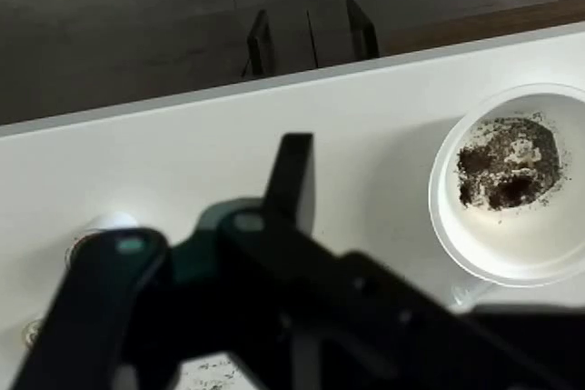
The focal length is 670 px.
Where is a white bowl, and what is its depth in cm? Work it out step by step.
Pixel: (584, 178)
Opposite edges: (499, 283), (565, 86)
Size in pixels = √((565 − 499)² + (283 − 86)²) = 208 px
Actual size ≈ 15.1 cm
Distance from the camera = focal length × actual size ÷ size in pixels = 670 × 15.1 ÷ 208 = 48.6 cm
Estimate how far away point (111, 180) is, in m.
0.50
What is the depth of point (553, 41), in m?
0.51
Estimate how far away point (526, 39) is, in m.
0.51
